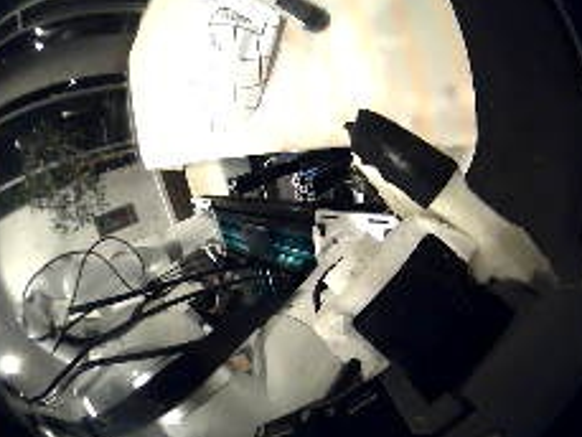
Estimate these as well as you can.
Operator: What's the distance between the pale table near 392,54 and the cloth near 245,54? Measure in meters. Round it. Digits only.
Robot: 0.25
Operator: What's the distance between pixel 153,227 and pixel 260,250? Measure in meters. Round it. Digits only.
Robot: 2.96
Operator: What's the distance between pixel 316,100 and pixel 207,130? Measure in meters. Round it. Digits only.
Robot: 0.37
Operator: What's the distance between pixel 407,95 and pixel 245,222? Measure in meters. Round it. Digits only.
Robot: 0.40
